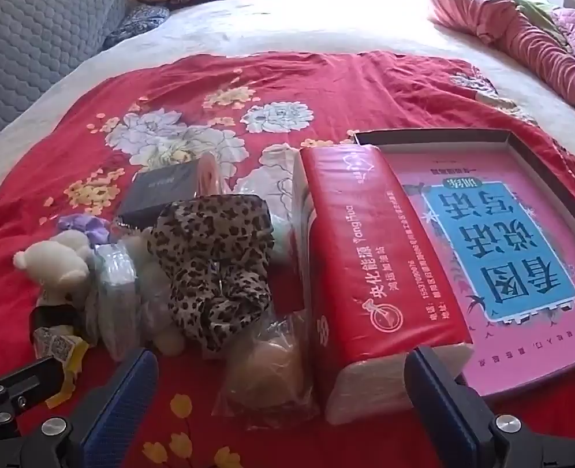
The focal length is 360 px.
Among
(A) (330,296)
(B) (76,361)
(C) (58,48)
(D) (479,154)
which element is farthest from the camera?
(C) (58,48)

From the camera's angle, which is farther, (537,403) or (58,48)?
(58,48)

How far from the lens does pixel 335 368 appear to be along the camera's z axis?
0.510 feet

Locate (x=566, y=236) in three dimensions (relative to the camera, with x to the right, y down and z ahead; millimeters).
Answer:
(297, -3, 294)

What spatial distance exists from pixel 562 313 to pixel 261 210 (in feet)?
0.871

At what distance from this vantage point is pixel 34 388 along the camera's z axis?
0.393 feet

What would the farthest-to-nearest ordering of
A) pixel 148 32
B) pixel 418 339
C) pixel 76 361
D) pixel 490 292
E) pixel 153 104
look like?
pixel 148 32, pixel 153 104, pixel 490 292, pixel 76 361, pixel 418 339

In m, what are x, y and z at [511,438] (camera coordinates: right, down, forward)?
(0.054, 0.048, 0.062)

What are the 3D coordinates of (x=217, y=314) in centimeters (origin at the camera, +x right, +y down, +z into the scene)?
(-4.3, 4.8, 21.0)

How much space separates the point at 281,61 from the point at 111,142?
0.363 metres

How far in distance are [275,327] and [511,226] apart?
26.1cm

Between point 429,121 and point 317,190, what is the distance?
0.326m

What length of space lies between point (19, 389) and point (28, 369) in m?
0.013

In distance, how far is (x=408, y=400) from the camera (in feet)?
0.618

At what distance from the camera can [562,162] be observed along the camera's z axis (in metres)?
0.373

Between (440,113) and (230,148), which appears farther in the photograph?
(440,113)

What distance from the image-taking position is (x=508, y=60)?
753 millimetres

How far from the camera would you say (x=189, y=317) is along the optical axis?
0.208 meters

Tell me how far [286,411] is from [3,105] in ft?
3.212

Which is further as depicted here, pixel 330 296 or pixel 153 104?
pixel 153 104

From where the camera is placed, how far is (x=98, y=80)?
0.765 metres

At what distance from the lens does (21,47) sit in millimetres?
715

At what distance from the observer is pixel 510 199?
337 mm
